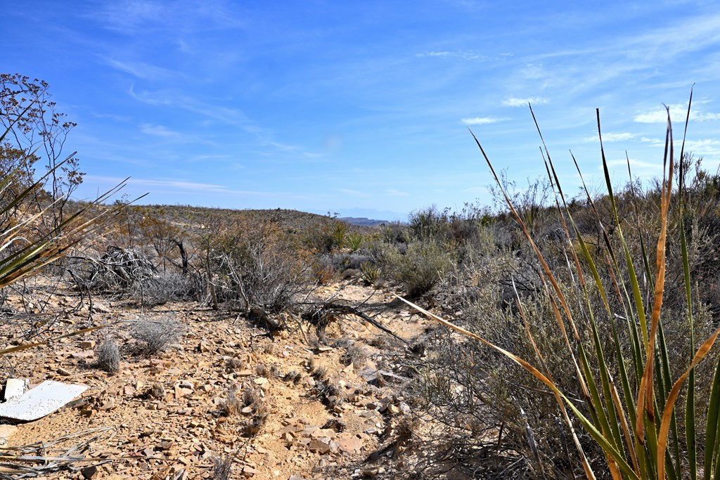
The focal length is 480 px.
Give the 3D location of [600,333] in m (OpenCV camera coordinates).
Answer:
(1.54, 0.60, 3.04)

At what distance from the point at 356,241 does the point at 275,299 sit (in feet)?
25.5

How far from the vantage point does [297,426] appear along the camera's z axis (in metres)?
4.03

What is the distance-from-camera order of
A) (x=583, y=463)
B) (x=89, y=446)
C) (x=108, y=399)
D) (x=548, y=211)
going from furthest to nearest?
(x=548, y=211)
(x=108, y=399)
(x=89, y=446)
(x=583, y=463)

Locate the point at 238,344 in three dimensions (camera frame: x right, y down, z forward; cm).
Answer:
(-138, 119, 539)

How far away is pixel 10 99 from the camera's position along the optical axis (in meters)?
6.57

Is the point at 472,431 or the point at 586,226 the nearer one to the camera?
the point at 472,431

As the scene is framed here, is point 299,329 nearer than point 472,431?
No

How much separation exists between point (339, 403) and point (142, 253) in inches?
193

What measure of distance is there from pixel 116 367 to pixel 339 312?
117 inches

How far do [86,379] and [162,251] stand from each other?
16.4 ft

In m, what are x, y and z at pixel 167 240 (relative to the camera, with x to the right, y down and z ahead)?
(-3.82, 0.00, 9.47)

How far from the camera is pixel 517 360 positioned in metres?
1.10

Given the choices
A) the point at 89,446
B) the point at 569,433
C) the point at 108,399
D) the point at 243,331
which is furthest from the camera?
the point at 243,331

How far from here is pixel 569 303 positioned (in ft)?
10.9

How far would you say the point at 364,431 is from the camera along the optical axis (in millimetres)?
4055

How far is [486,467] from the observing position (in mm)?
2984

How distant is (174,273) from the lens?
729 centimetres

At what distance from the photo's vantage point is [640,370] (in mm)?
1187

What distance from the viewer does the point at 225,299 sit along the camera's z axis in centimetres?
670

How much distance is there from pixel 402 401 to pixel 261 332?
7.05ft

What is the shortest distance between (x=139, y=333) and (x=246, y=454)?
2086 millimetres

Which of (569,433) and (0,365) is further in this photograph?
(0,365)
